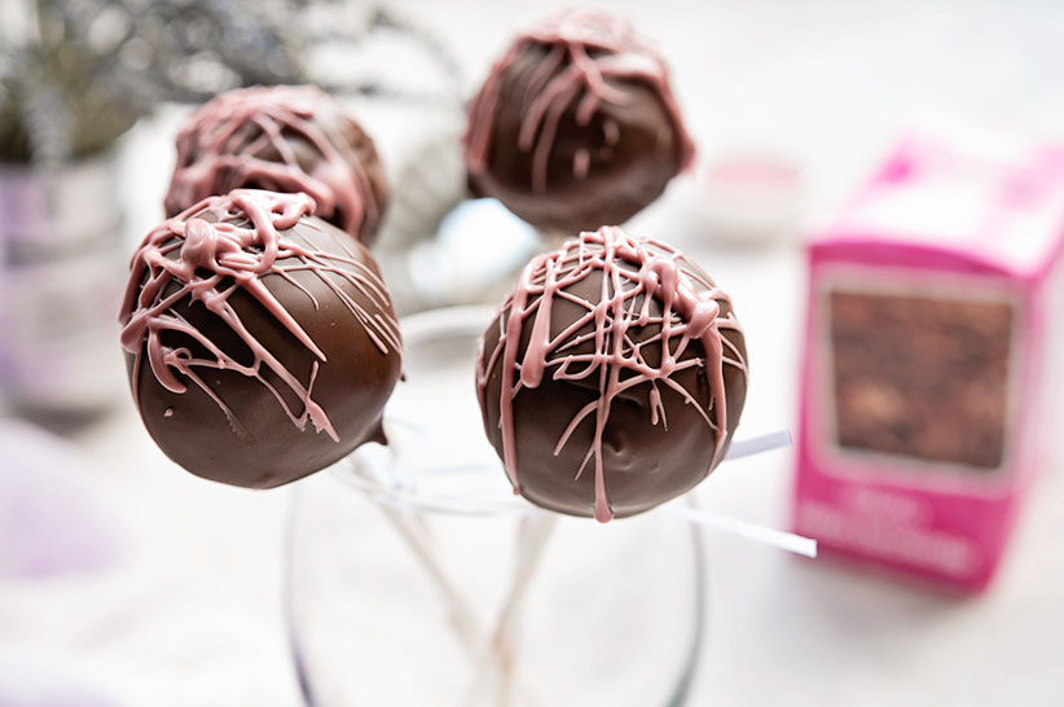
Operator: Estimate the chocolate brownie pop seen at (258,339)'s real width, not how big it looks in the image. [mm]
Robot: About 40 mm
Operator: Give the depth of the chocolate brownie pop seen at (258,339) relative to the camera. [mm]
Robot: About 248 mm
